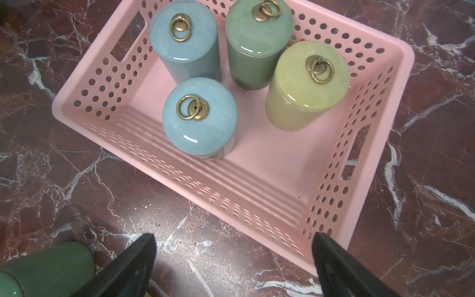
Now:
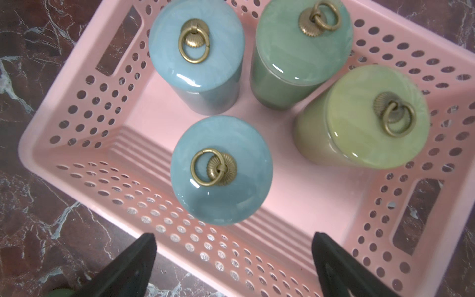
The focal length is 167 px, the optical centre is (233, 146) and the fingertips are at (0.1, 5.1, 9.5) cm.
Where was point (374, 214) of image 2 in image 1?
[330, 165]
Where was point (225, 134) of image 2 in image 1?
[201, 86]
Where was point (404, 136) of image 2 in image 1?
[328, 82]
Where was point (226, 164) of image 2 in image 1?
[201, 104]
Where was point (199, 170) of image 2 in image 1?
[182, 110]
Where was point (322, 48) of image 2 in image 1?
[271, 30]
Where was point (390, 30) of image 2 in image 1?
[322, 20]
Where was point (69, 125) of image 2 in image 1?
[88, 94]
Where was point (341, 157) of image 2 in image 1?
[291, 107]
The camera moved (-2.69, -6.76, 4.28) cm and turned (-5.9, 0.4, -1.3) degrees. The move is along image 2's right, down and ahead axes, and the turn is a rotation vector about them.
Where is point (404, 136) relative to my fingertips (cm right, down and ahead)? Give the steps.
Match in image 1: (328, 82)
Lens distortion: small
With the camera's turn undone = (328, 82) rotated by (5.9, -0.4, 1.3) degrees = (332, 64)
Parallax in x = 332 − 404 = -72 px
Pixels from centre = 332 − 233 = 99 px
Depth = (focal length × move right − pixels from centre × move ahead) / parallax = (167 × (-2.69) − 99 × 4.28) / (-72) = (-449.23 − 423.72) / (-72) = -872.95 / (-72) = 12.1 cm
Right of the camera = (x − centre x) × depth / focal length = (404 − 233) × 12.1 / 167 = 12.4 cm
Down from the camera = (y − centre y) × depth / focal length = (136 − 146) × 12.1 / 167 = -0.7 cm
Offset = (right, down, depth) − fingertips = (12.4, -0.7, 12.1) − (0.1, 5.1, 9.5) = (12.3, -5.8, 2.6) cm
If I closed now, would that point be between the fingertips? no
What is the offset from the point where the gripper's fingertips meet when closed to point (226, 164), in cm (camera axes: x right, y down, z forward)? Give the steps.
Match in image 1: (201, 104)
Lens distortion: small, but non-square pixels can throw off triangulation
Depth by eye ≈ 11.7 cm
Right of the camera = (x − centre x) × depth / focal length = (226 − 233) × 11.7 / 167 = -0.5 cm
Down from the camera = (y − centre y) × depth / focal length = (164 − 146) × 11.7 / 167 = 1.3 cm
Offset = (right, down, depth) − fingertips = (-0.5, 1.3, 11.7) − (0.1, 5.1, 9.5) = (-0.6, -3.8, 2.2) cm
If I closed now, would that point be between the fingertips? no
